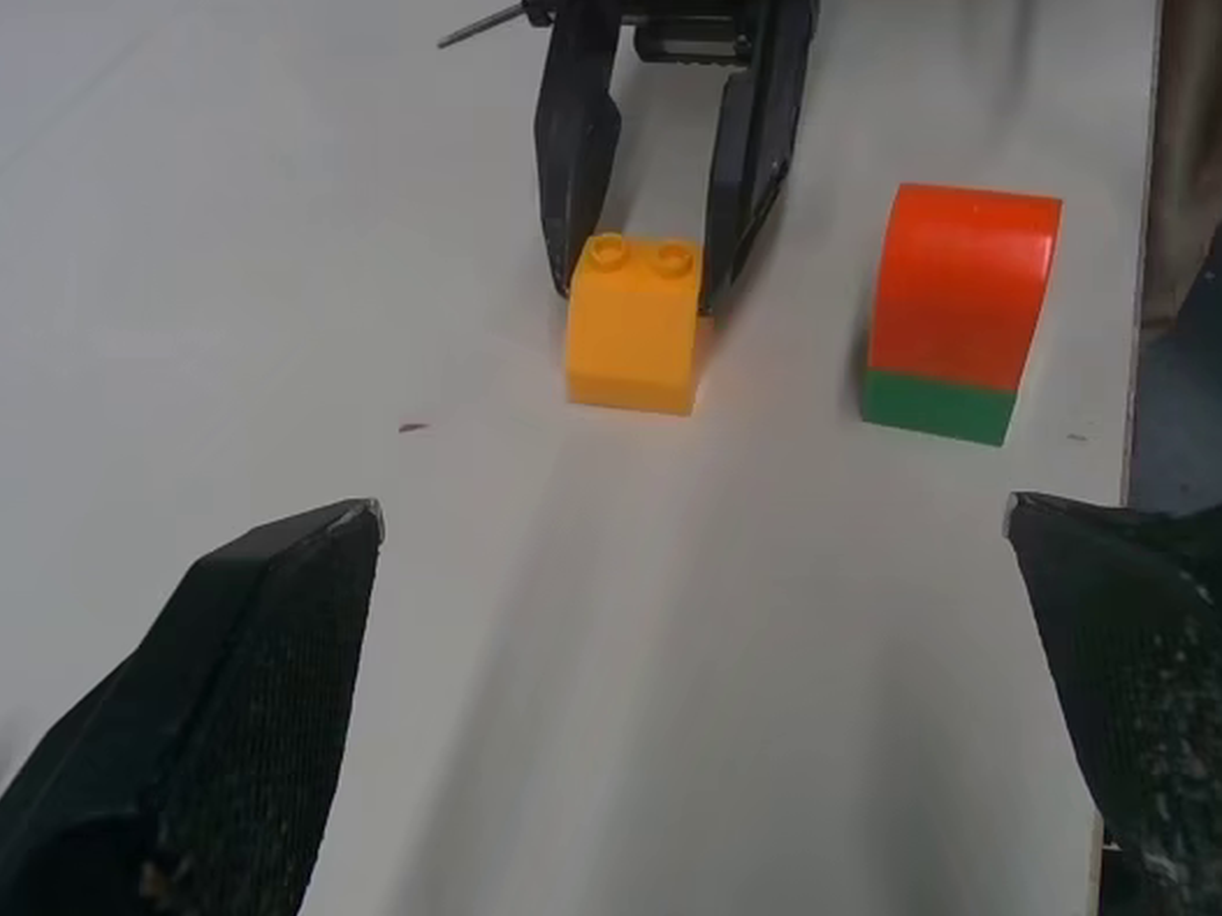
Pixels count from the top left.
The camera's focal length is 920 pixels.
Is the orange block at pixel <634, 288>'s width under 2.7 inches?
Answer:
yes
